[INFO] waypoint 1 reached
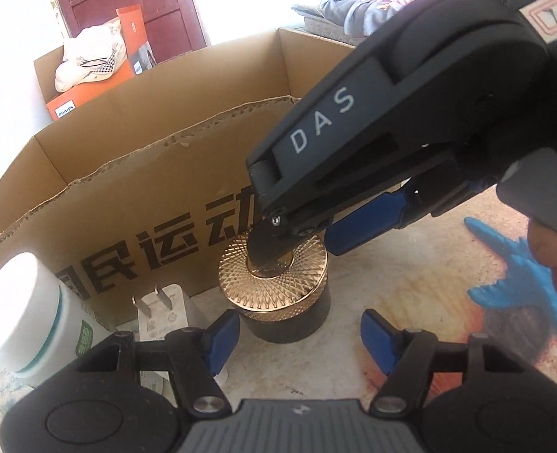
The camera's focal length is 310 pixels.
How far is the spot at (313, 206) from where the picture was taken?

Approx. 9.8 centimeters

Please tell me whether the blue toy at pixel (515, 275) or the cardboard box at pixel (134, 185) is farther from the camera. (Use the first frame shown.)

The blue toy

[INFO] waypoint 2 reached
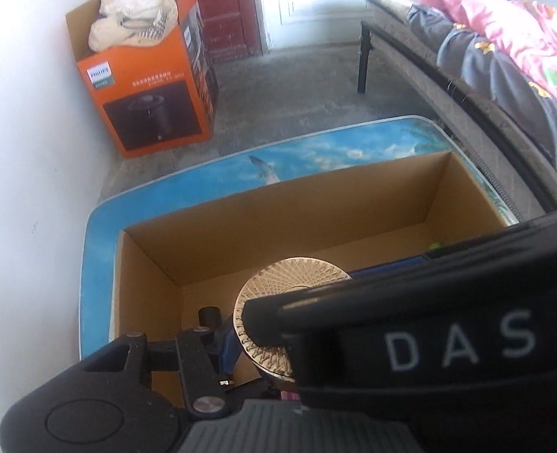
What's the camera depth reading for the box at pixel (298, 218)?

Approx. 28.3 centimeters

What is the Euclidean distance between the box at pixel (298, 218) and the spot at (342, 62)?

Approx. 160.3 centimeters

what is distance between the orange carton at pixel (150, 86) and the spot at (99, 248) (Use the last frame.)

Approx. 85.8 centimeters

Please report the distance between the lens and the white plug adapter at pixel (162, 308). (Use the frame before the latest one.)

Approx. 14.2 centimeters

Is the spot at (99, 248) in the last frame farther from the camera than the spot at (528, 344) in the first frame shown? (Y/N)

Y

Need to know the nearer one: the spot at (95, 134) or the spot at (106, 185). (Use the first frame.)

The spot at (106, 185)

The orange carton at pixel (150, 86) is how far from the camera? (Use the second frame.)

Approx. 99.0 centimeters

